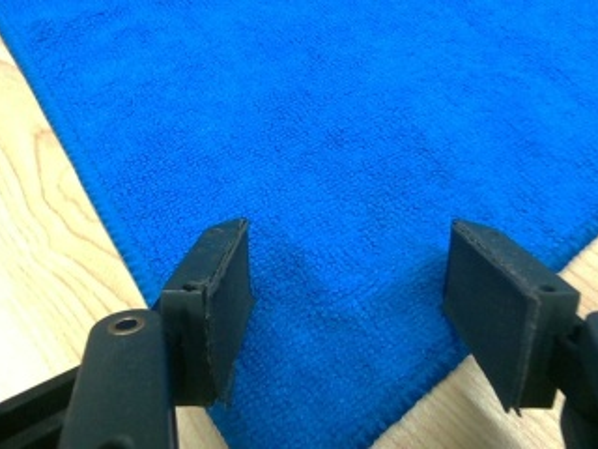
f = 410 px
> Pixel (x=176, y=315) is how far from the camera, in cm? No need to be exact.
7 cm
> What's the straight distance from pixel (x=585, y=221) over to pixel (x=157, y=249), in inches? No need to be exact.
5 in
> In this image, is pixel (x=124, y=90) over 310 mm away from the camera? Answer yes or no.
no
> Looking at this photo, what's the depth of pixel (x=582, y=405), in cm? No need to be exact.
6 cm
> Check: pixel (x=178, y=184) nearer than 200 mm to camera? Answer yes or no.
yes
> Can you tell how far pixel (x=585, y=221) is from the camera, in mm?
117 mm
